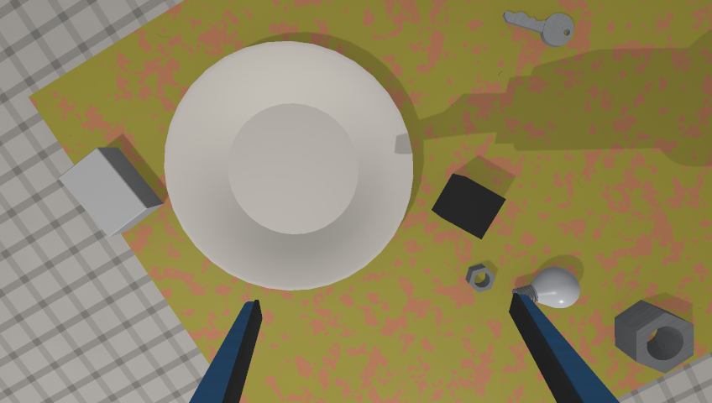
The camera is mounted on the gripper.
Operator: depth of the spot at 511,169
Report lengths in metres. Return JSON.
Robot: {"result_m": 0.242}
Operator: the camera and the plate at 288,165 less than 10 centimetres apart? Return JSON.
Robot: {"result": false}
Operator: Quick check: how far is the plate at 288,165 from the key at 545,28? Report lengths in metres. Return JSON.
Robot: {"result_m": 0.186}
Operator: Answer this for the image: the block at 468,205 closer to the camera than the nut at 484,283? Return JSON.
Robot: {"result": true}
